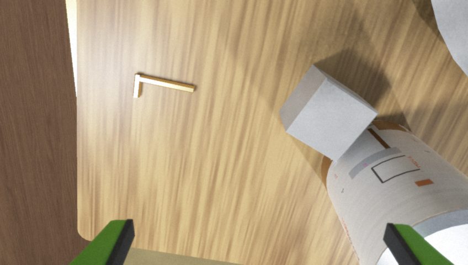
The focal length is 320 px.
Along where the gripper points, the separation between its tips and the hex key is 5.0 inches.
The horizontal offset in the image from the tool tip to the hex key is 2.4 inches to the left.
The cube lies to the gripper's right.
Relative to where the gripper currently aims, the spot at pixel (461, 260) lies 3.5 inches to the right and 1.3 inches down.
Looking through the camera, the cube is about 7.4 inches away.
